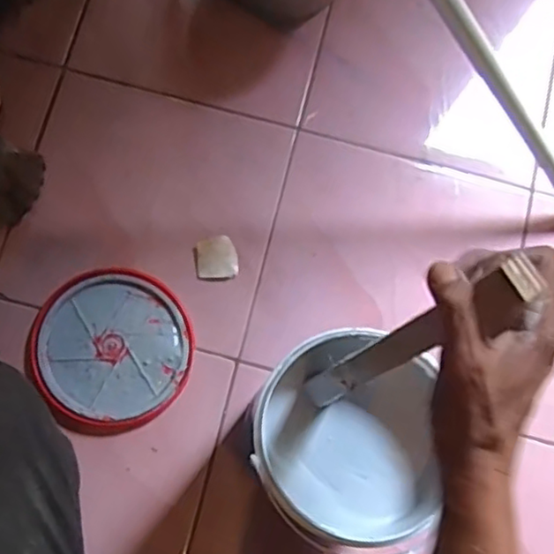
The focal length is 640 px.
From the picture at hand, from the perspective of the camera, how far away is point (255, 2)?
2.779ft

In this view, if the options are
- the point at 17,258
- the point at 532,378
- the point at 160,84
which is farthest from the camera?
the point at 160,84

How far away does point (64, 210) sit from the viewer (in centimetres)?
75.1

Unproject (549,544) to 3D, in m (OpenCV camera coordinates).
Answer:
(0.308, 0.304, 0.729)

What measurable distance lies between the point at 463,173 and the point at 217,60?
0.341 metres

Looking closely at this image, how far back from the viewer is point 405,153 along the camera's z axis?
0.831m

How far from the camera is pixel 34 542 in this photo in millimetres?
405

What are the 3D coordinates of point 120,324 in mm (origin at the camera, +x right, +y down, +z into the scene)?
(-179, 54, 713)

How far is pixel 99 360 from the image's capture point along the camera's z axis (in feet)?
2.293

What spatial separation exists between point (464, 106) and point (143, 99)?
40.3cm

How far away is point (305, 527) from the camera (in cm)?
52.9

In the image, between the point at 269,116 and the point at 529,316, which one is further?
the point at 269,116

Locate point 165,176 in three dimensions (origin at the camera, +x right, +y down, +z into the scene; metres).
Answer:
(-0.136, -0.120, 0.775)

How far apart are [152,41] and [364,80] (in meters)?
0.272

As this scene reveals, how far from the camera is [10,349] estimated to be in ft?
2.305

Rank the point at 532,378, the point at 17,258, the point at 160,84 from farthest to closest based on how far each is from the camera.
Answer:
the point at 160,84
the point at 17,258
the point at 532,378

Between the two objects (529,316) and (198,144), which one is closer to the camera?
(529,316)

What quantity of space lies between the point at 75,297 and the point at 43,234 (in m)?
0.091

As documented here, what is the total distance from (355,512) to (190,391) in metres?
0.238

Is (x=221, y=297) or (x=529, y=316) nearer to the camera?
(x=529, y=316)

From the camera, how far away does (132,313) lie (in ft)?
2.359

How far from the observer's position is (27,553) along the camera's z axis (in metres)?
0.398

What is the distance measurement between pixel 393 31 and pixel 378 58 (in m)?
0.036
